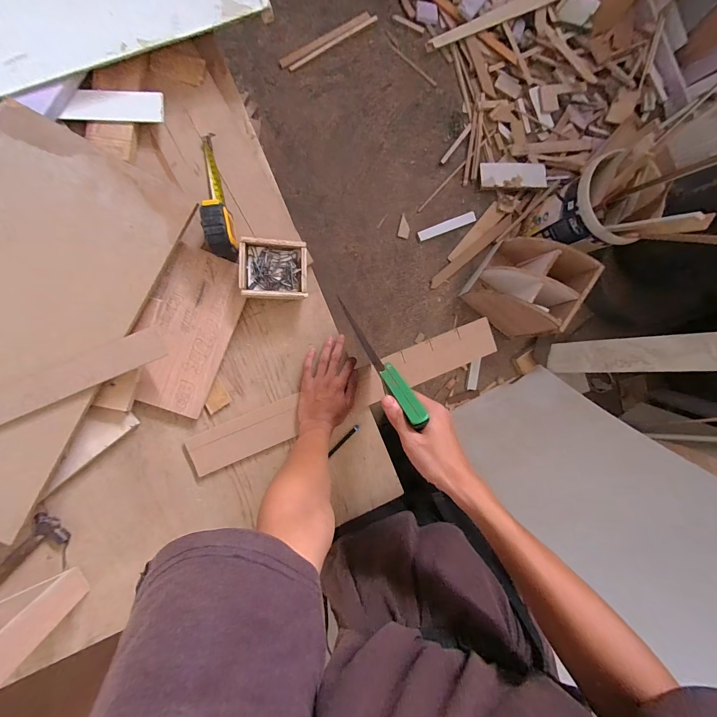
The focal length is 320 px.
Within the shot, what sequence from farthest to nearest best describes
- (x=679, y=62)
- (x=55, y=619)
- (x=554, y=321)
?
(x=679, y=62) → (x=554, y=321) → (x=55, y=619)

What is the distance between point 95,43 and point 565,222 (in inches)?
53.34

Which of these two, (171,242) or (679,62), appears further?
(679,62)

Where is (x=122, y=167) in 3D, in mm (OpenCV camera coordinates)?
(-364, -295, 490)

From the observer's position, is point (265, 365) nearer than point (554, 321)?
Yes

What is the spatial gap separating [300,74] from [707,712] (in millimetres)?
1827

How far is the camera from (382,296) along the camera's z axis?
1.356m

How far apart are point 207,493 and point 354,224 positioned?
1146 millimetres

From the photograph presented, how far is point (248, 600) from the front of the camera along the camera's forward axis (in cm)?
18.7

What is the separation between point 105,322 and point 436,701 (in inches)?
24.21

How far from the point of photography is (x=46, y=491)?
506 mm

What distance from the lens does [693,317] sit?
1341 millimetres

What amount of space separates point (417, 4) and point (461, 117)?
1.493 feet

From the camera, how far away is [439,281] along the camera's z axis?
4.550ft

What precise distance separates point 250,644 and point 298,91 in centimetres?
168.8

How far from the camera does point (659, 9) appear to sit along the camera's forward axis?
1.245 meters

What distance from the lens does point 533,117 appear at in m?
1.373

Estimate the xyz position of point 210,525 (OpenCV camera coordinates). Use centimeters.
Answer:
(-25.9, 29.2, 55.4)

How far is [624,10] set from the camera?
1.288 m

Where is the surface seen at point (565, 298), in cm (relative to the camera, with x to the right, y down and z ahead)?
(73.9, -21.4, 113.0)

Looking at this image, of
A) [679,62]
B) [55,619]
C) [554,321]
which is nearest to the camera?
[55,619]

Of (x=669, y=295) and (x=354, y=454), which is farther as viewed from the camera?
(x=669, y=295)

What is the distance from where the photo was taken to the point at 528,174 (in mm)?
1354
